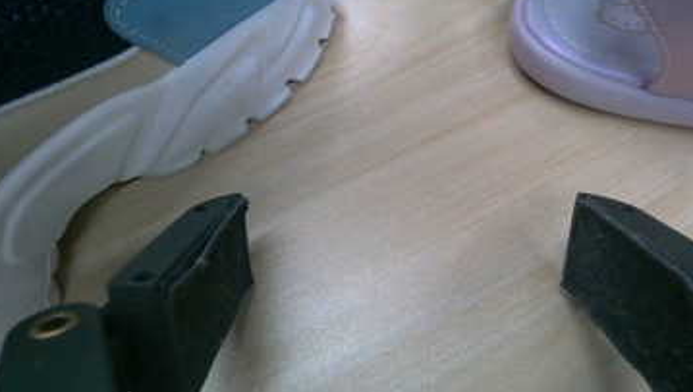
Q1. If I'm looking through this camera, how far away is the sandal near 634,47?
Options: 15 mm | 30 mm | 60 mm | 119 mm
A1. 119 mm

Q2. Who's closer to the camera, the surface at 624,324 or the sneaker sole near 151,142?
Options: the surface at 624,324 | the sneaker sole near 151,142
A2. the surface at 624,324

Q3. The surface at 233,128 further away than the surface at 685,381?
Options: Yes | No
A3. Yes

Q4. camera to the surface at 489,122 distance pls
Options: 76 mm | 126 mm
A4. 126 mm

